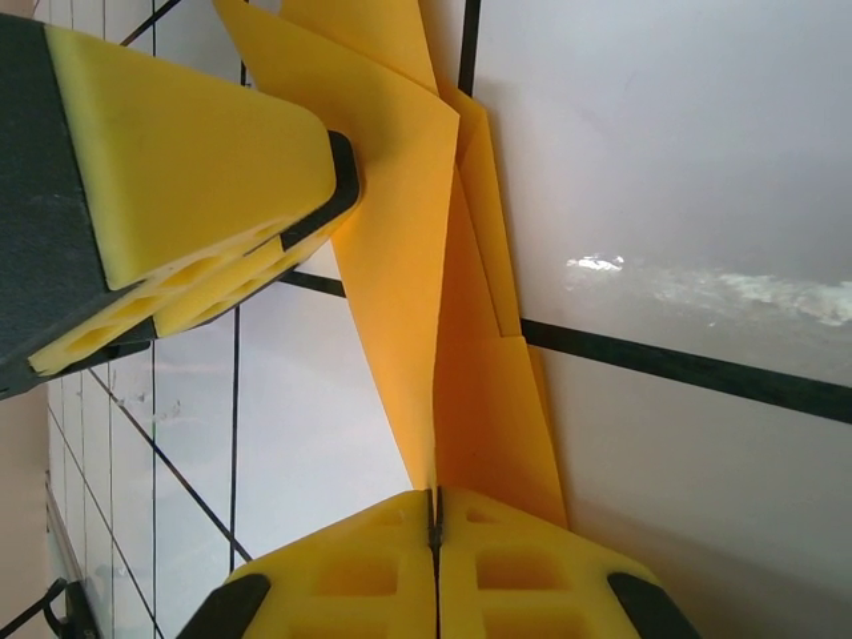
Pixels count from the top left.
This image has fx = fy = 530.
Q1. Tool tip moves 0.4 inches along its heading. Still short of the paper at 414,266 afterwards? Write 1 for yes and 0 for no.
A1. 1

